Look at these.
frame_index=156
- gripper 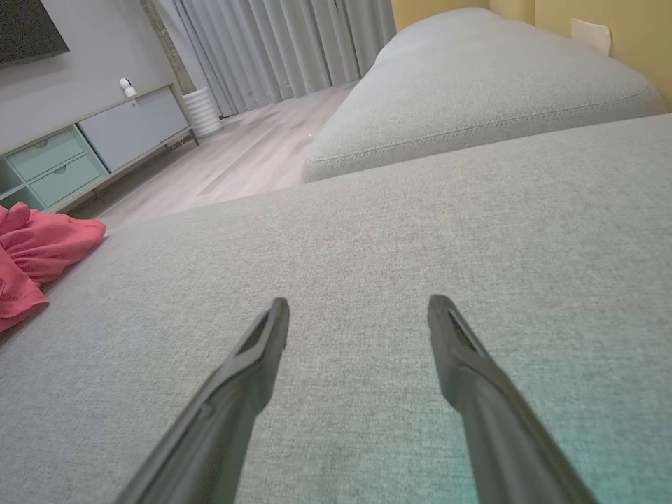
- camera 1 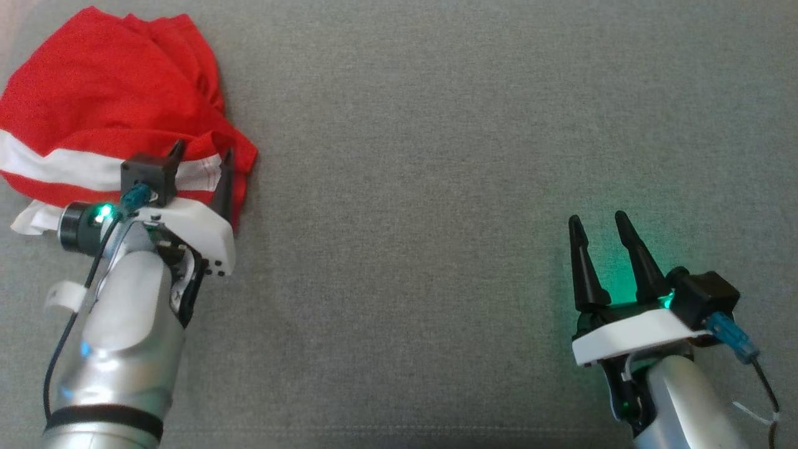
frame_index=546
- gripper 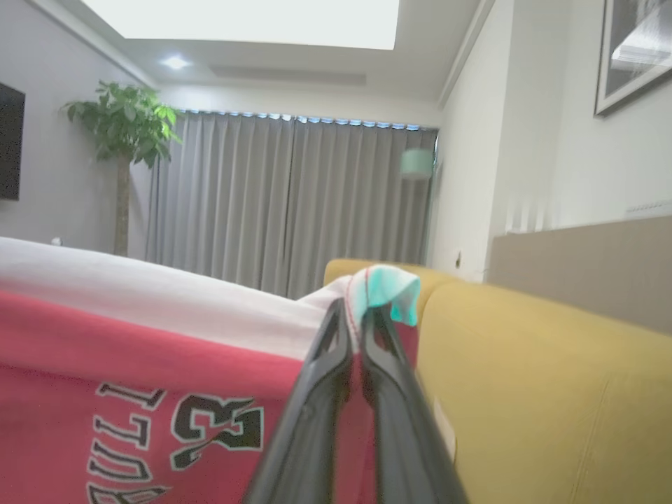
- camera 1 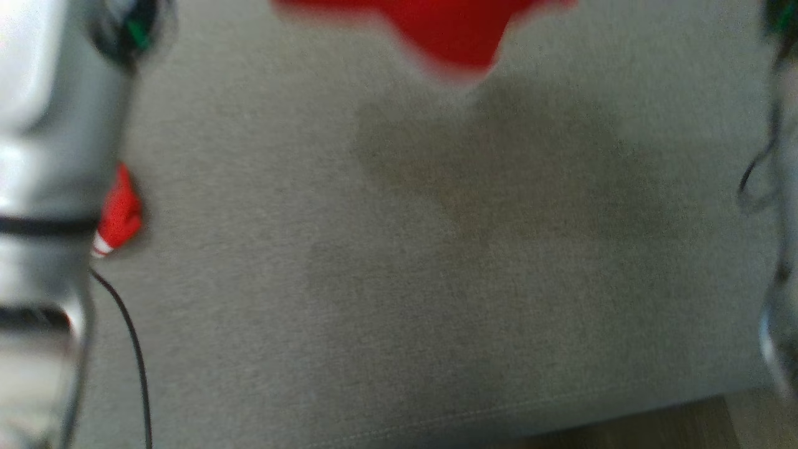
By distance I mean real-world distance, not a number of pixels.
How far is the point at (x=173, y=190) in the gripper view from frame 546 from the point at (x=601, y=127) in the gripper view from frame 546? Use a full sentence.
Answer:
distance from the point at (x=173, y=190) in the gripper view from frame 546 to the point at (x=601, y=127) in the gripper view from frame 546 is roughly 3856 millimeters
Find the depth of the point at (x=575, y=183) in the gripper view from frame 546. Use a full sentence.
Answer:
Seen from the camera, the point at (x=575, y=183) in the gripper view from frame 546 lies at a depth of 1454 millimeters.
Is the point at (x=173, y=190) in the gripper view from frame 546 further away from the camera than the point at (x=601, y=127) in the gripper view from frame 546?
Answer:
yep
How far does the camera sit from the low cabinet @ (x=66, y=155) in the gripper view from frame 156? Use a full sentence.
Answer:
The low cabinet @ (x=66, y=155) in the gripper view from frame 156 lies at roughly 2030 millimeters from the camera.
